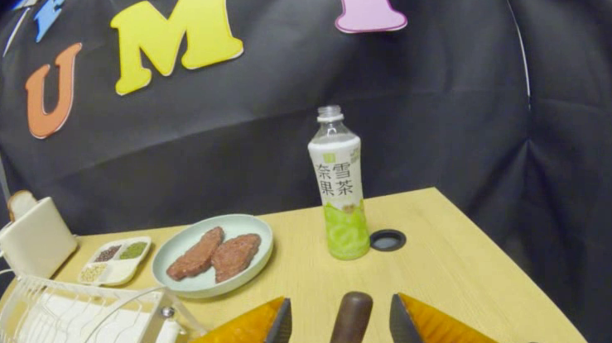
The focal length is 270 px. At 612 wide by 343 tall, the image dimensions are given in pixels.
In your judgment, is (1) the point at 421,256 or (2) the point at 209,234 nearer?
(1) the point at 421,256

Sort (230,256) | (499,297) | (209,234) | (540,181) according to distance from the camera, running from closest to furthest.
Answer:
(499,297), (230,256), (209,234), (540,181)

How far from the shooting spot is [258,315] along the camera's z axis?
0.378 ft

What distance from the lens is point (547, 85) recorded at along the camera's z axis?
0.403 metres

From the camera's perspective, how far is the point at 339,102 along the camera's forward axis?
54.9 cm

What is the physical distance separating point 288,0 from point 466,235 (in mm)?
636

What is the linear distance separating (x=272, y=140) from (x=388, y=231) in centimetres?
33.6

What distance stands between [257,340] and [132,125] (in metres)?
0.658

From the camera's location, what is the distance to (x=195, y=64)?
1.711 ft

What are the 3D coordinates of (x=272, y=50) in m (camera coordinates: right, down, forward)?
(-0.080, -0.298, 0.516)

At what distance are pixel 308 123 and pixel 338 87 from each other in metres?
0.110

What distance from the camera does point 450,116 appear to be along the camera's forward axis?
544mm

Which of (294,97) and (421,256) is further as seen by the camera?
(294,97)

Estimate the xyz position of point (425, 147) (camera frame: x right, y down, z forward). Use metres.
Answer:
(0.272, -0.068, 0.571)

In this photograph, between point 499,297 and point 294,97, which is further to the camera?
point 294,97

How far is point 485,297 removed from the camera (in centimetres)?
20.7

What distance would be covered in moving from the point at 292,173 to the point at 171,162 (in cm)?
29.6

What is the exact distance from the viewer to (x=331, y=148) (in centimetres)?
27.9

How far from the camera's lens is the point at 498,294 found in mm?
203

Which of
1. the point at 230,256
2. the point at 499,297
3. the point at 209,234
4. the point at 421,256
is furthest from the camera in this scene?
the point at 209,234

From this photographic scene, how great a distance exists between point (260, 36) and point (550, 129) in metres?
0.721

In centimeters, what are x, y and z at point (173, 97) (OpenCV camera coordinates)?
(-31.0, -20.0, 54.1)

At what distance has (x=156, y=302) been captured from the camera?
0.190 meters
